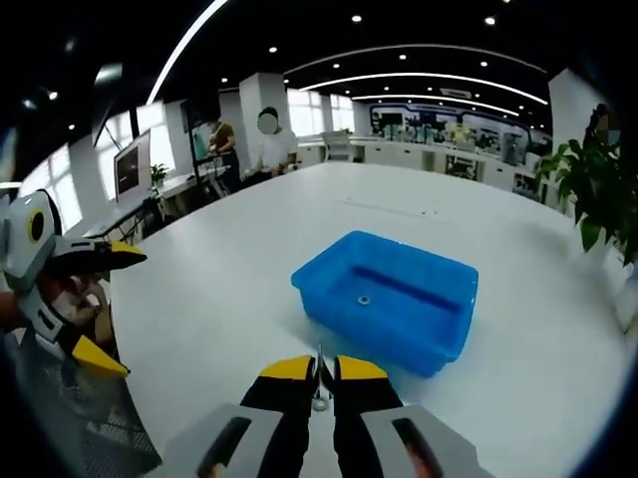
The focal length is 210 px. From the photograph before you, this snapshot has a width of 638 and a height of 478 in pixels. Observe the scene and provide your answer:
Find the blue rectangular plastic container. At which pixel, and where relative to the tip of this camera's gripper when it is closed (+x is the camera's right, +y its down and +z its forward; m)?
(444, 333), offset (0.123, 0.021, 0.056)

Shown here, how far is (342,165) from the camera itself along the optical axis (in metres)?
0.978

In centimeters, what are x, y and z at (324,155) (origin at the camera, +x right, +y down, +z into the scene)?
(3.6, -139.7, 279.6)

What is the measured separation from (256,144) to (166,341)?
3.869m

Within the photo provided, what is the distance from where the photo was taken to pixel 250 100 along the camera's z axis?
109.49 inches

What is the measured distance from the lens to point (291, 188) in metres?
0.683

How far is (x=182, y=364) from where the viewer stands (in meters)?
0.172

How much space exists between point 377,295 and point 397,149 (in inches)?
96.45

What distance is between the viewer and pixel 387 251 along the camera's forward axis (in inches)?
9.62

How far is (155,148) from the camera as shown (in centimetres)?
265.7

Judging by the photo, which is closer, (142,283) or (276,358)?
(276,358)

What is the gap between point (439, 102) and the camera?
3620 mm

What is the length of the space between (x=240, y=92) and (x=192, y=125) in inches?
94.28

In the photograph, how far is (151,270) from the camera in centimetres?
34.0

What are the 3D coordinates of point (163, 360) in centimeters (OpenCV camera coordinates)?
(-18.6, 12.7, 17.2)

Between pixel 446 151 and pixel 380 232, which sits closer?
pixel 380 232

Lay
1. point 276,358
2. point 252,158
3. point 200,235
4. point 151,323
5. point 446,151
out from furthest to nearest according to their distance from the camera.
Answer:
point 252,158 > point 446,151 > point 200,235 > point 151,323 > point 276,358

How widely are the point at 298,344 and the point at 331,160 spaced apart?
2920 millimetres
